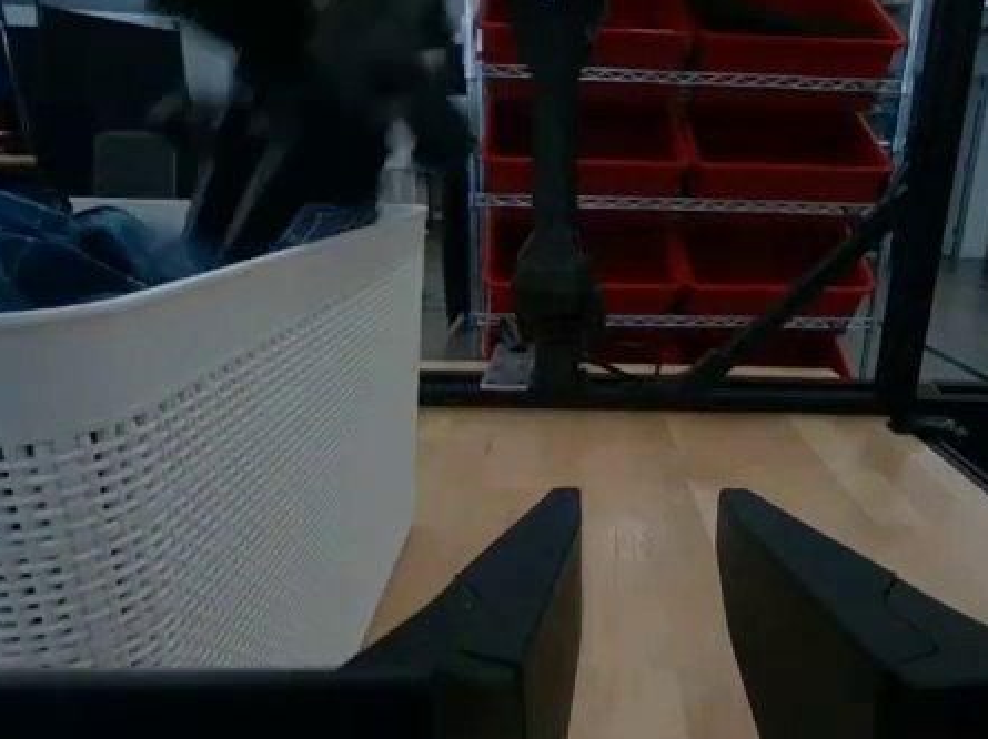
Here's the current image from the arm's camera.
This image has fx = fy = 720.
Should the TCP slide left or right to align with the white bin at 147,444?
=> Left.
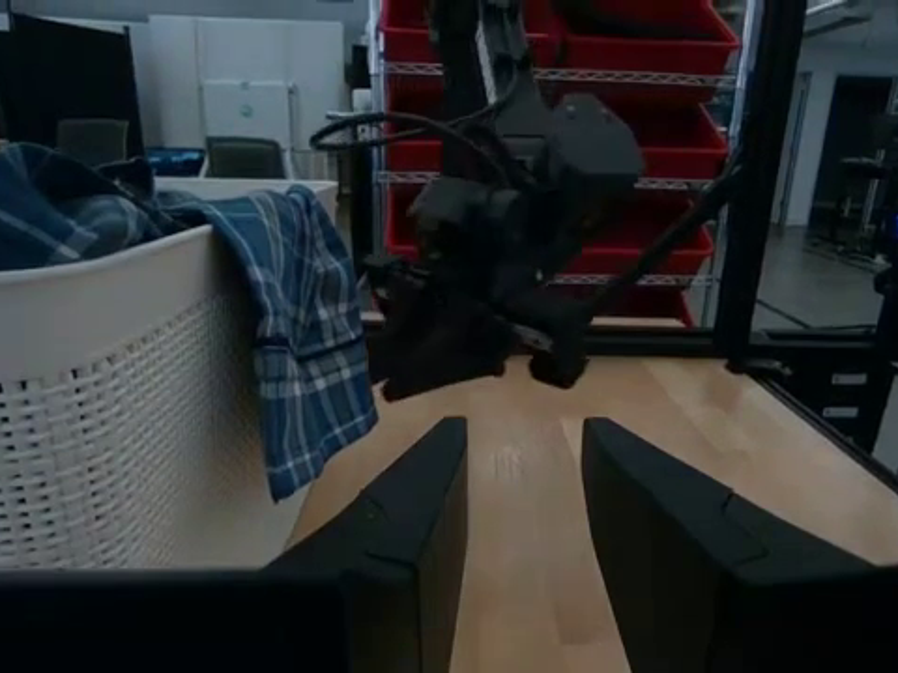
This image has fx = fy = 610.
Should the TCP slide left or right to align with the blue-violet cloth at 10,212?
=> Left.
